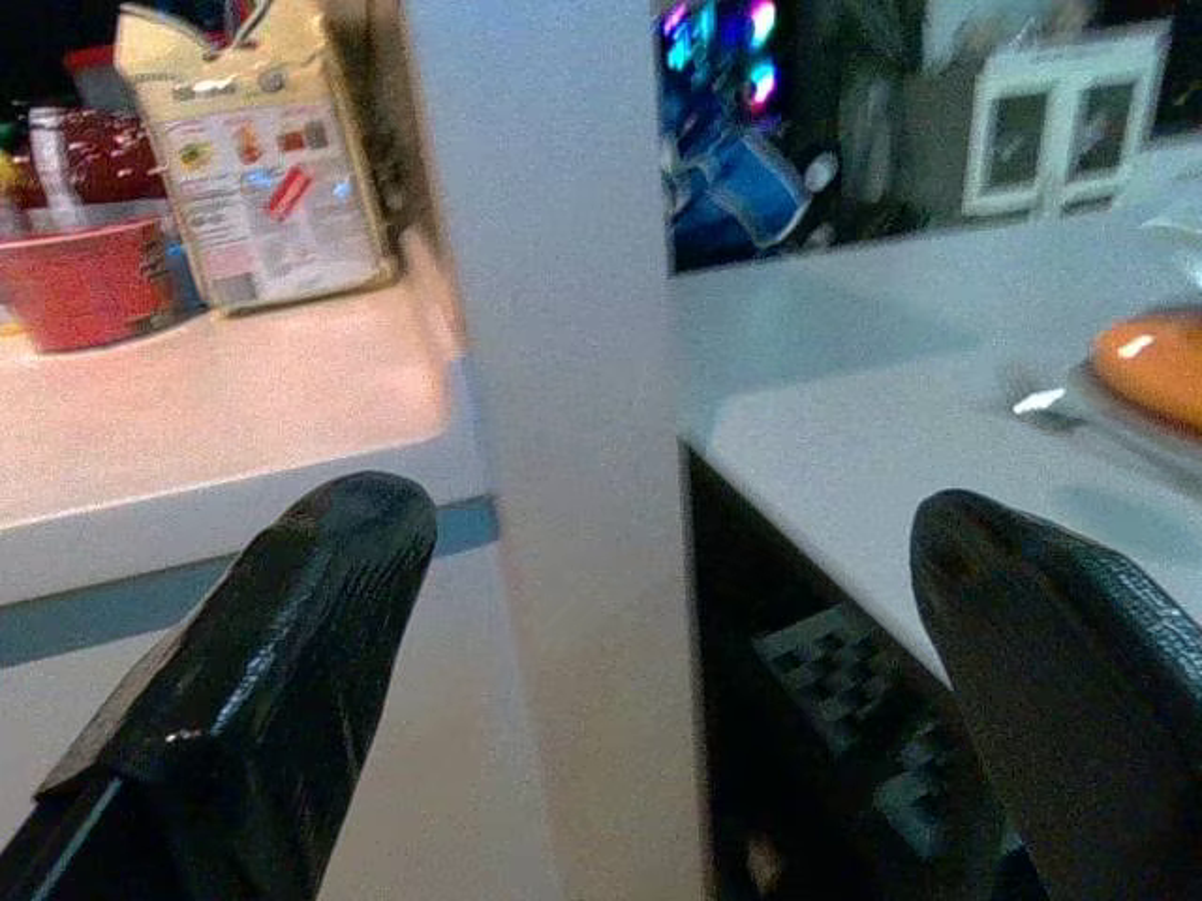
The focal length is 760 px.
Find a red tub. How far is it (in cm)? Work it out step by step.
Location: (87, 282)
Endpoints: (77, 230), (95, 345)
Apparent size = √((95 − 77)² + (345 − 230)²) = 116 px
Actual size ≈ 7.9 cm
Depth = focal length × actual size ÷ apparent size = 760 × 7.9 ÷ 116 = 51.8 cm
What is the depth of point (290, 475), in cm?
30.8
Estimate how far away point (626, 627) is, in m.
0.40
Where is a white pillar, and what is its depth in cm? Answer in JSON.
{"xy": [547, 378], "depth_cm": 32.8}
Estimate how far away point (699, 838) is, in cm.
50.6
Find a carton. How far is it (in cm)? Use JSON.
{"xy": [243, 169], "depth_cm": 53.8}
